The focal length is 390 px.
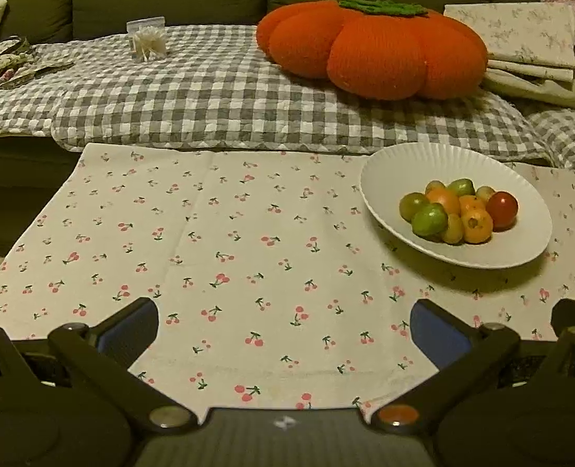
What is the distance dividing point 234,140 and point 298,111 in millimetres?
90

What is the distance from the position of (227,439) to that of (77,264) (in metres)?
0.334

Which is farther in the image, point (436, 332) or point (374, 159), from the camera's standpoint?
point (374, 159)

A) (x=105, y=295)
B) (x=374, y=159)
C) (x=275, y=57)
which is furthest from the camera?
(x=275, y=57)

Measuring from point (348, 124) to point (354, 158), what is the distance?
4.6 centimetres

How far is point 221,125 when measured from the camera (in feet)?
1.553

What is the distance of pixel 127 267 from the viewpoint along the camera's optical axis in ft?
1.092

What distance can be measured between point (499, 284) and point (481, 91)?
1.381ft

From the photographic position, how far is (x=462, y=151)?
43.1 centimetres

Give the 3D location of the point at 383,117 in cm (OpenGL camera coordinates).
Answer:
(12.6, 15.1, -48.3)

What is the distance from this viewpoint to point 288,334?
28.8 centimetres

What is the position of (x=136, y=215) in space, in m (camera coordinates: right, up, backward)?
(-0.160, 0.018, -0.389)

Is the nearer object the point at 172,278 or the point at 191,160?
the point at 172,278

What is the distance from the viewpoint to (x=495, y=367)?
7.5 cm

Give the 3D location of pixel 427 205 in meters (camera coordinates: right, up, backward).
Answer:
(0.129, 0.025, -0.343)

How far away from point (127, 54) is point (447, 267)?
2.365 feet

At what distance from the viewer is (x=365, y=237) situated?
369 mm

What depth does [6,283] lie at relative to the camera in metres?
0.304

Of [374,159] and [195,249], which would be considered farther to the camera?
[374,159]

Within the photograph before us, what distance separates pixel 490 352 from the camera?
0.260ft

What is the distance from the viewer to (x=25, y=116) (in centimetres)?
49.4

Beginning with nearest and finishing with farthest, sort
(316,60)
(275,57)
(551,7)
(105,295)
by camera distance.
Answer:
(105,295) < (316,60) < (275,57) < (551,7)

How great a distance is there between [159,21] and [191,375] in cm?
59.9
